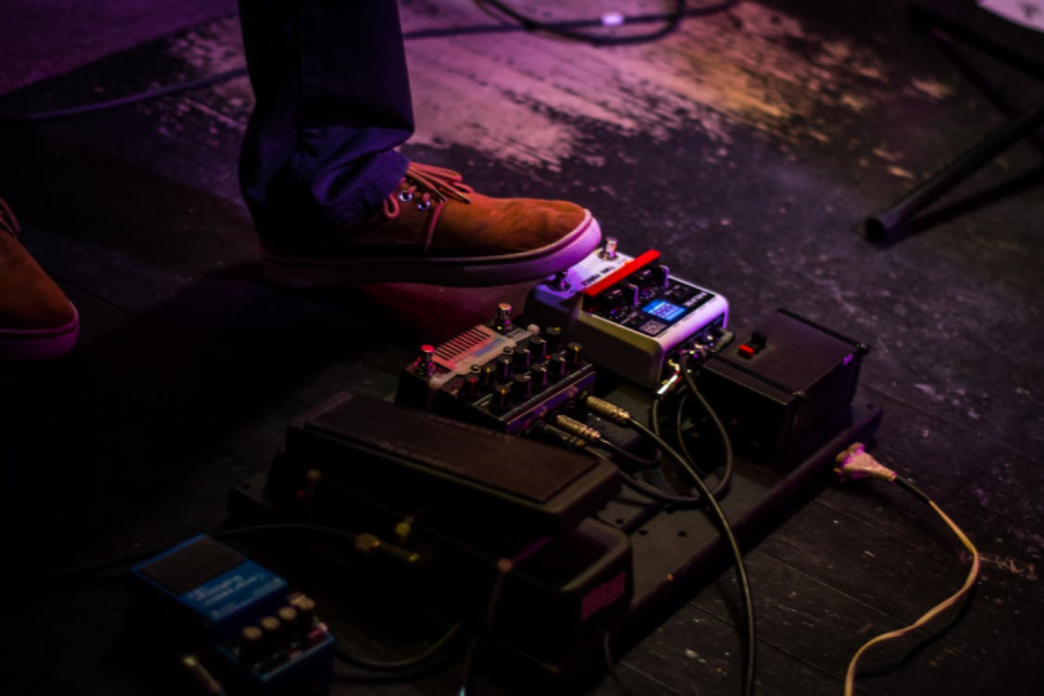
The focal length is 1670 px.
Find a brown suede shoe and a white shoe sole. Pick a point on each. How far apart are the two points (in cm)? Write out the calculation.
Brown suede shoe: pixel (440, 239), depth ≈ 142.2 cm
White shoe sole: pixel (437, 267), depth ≈ 143.6 cm
Difference in the image plane ≈ 2.4 cm
Depth difference = 143.6 - 142.2 = 1.4 cm
Total distance = sqrt(difference in the image plane^2 + depth difference^2) = sqrt(2.4^2 + 1.4^2) = 2.8 cm
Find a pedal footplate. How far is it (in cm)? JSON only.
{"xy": [449, 465], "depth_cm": 110.8}
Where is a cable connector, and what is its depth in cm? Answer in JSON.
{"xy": [860, 465], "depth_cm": 130.5}
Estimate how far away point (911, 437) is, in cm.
139.5
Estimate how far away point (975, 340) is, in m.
1.555
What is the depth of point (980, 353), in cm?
153.4
